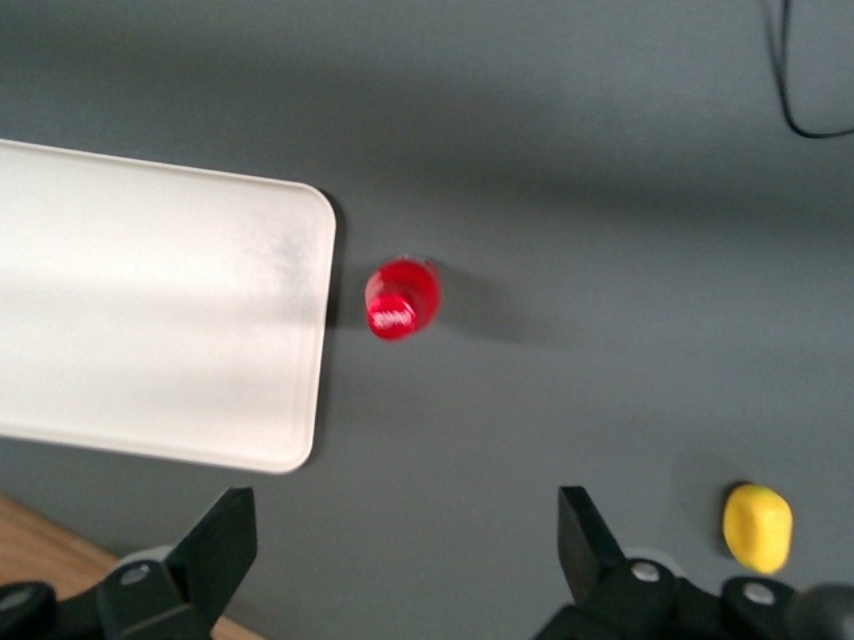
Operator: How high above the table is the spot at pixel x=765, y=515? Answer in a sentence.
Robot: It's 30 mm up.
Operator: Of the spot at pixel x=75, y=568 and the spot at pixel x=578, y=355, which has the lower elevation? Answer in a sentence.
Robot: It's the spot at pixel x=578, y=355.
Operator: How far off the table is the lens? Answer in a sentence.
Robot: It's 449 mm up.
